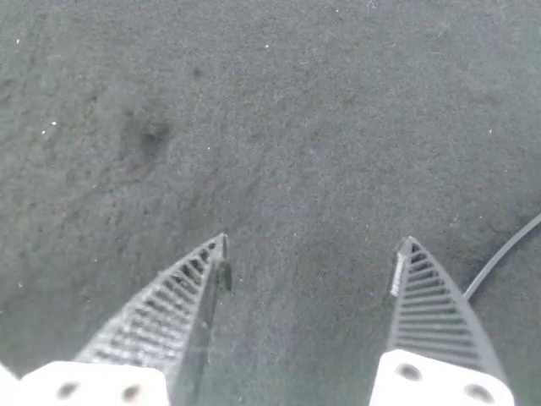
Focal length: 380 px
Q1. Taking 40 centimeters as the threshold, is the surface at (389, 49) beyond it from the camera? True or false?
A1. False

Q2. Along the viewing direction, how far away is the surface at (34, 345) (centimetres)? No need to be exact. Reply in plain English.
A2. Approximately 17 centimeters.

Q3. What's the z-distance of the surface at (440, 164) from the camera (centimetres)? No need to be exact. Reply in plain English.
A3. Looks like 18 centimeters.

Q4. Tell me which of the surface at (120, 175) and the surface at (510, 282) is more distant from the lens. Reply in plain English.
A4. the surface at (120, 175)

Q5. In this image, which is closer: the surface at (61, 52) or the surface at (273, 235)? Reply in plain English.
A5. It looks like the surface at (273, 235) is nearer.

